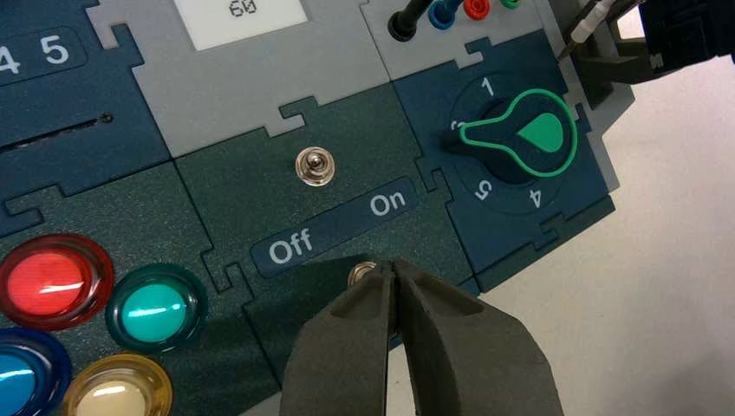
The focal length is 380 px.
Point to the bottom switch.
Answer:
(360, 274)

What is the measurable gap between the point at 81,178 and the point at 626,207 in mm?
385

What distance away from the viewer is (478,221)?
0.599 ft

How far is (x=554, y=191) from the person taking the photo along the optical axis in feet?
0.650

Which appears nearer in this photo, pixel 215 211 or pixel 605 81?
pixel 215 211

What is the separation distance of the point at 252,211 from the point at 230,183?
0.046 ft

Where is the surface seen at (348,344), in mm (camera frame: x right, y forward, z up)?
(-4, 76, -27)

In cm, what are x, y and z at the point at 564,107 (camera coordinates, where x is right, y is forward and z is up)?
(9.4, 17.7, 4.9)

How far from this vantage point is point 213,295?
14.4cm

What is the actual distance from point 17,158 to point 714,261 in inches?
20.42

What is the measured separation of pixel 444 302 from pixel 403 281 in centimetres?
2.0

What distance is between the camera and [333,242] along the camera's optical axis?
0.160m

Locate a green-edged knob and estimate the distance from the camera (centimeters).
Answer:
(530,133), 17.0 centimeters

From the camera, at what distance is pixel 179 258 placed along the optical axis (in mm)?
141

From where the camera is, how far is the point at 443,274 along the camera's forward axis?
0.175m

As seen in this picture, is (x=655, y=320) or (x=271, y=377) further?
(x=655, y=320)

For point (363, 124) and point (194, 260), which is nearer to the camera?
point (194, 260)

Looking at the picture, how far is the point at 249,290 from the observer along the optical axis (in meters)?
0.148

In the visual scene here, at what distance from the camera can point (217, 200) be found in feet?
0.483
